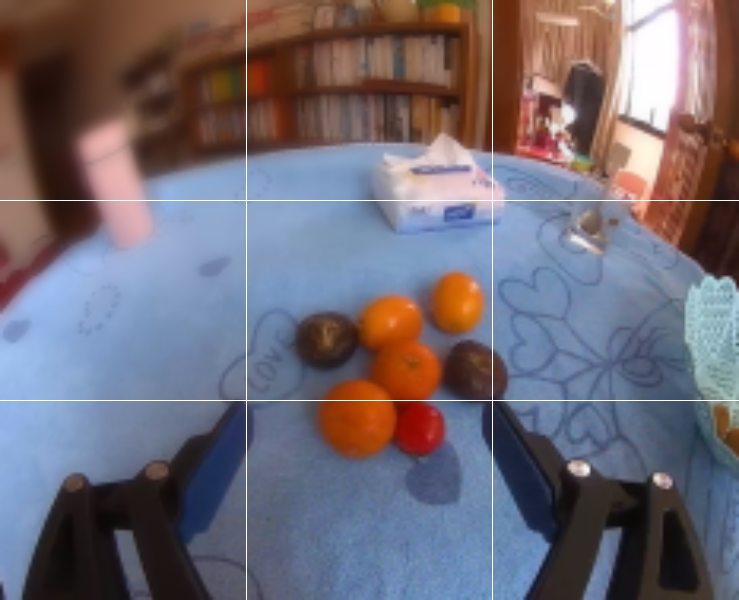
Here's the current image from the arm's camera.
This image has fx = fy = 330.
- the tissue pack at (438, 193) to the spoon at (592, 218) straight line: 180mm
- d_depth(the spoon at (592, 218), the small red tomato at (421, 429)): 143mm
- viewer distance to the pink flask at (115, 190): 281mm
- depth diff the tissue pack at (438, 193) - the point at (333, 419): 152mm
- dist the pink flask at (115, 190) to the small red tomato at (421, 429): 397mm
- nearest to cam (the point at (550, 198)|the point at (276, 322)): The point at (276, 322)
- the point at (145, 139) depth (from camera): 1476mm
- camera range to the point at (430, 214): 305mm
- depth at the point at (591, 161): 3232mm
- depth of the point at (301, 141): 1393mm
